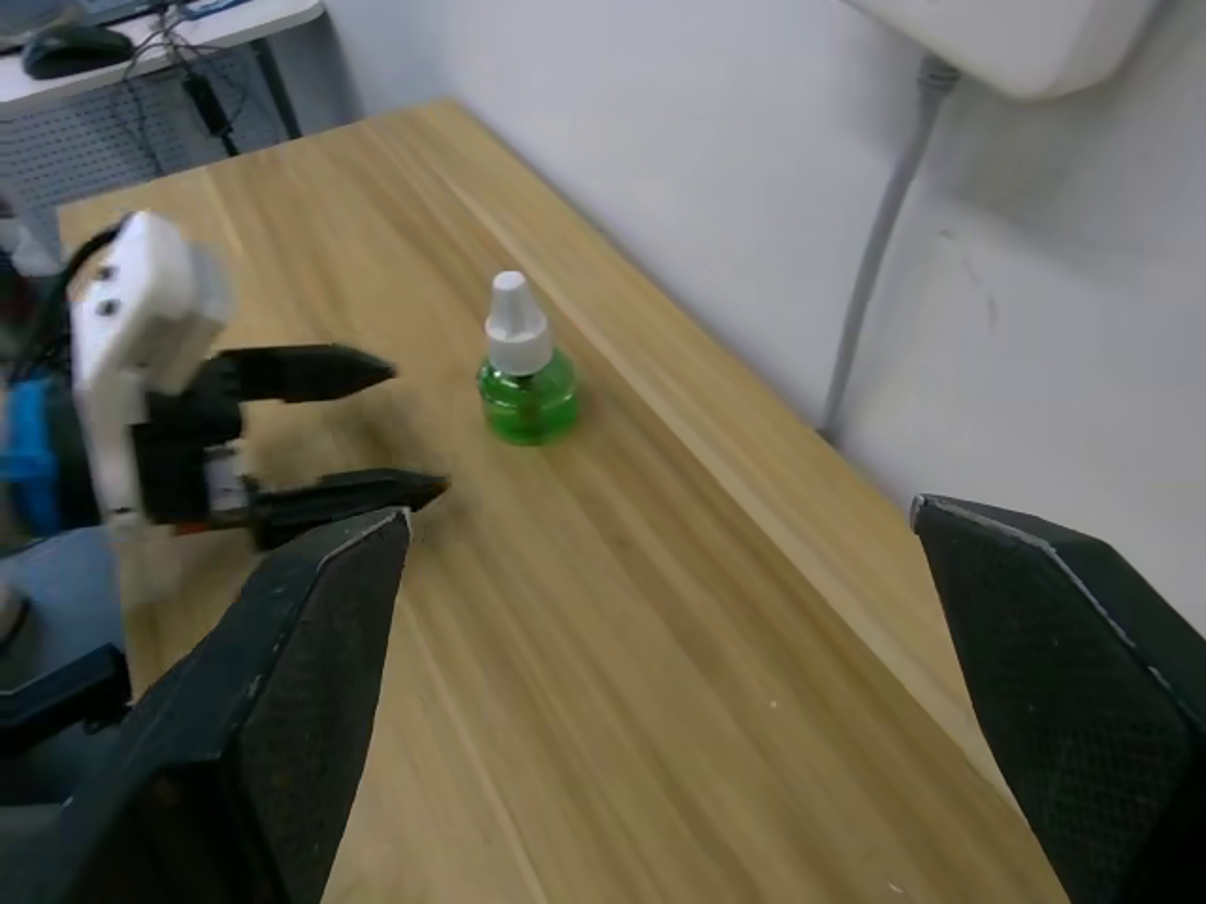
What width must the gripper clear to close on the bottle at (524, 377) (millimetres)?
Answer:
33 mm
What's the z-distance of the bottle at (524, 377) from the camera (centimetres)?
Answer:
31.9 cm
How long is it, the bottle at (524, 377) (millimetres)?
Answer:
76 mm
